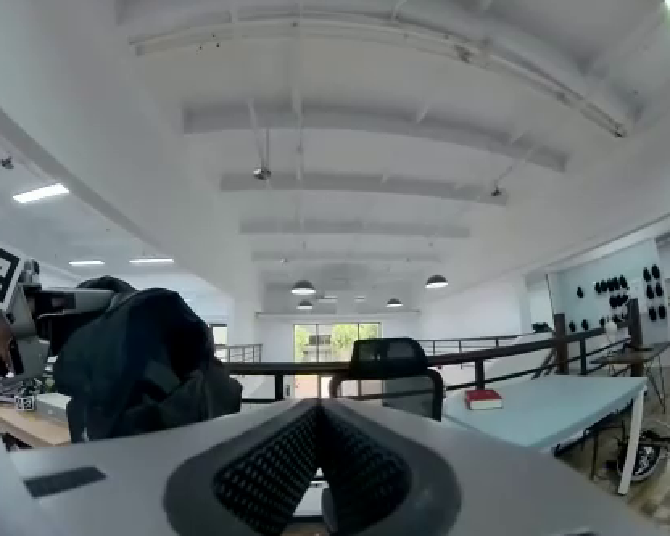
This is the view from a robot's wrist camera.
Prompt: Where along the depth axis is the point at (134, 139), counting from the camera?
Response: 1.9 meters

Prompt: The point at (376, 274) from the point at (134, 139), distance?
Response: 6.9 meters

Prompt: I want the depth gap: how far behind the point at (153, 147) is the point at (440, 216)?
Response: 3.0 meters

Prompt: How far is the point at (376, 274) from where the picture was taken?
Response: 7.7 meters

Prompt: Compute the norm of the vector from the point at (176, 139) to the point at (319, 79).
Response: 1.9 meters

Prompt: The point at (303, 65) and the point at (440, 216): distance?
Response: 4.3 meters

